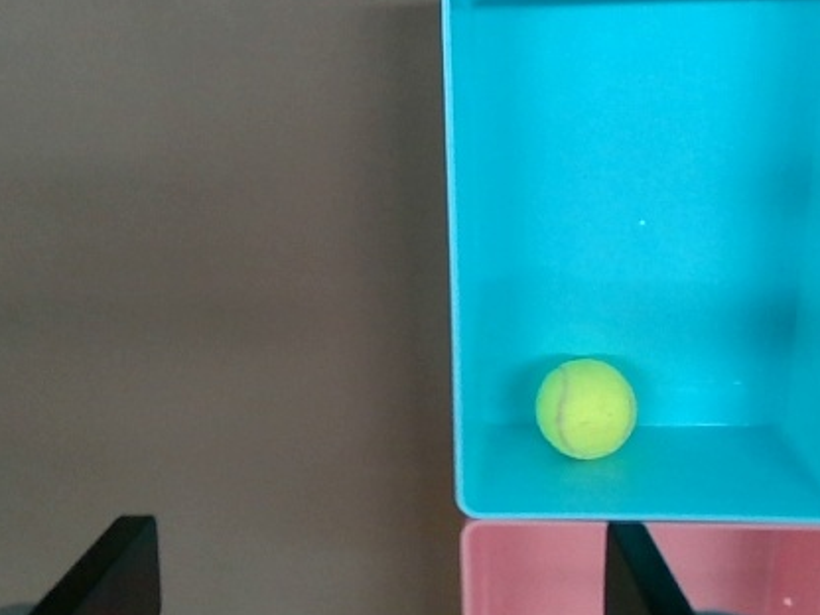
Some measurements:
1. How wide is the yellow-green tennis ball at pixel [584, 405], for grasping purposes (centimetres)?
6.4 cm
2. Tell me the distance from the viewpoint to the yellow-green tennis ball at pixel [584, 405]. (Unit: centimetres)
48.9 cm
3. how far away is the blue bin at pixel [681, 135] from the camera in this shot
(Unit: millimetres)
486 mm
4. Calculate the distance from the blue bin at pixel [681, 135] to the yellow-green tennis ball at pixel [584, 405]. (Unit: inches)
7.2 in
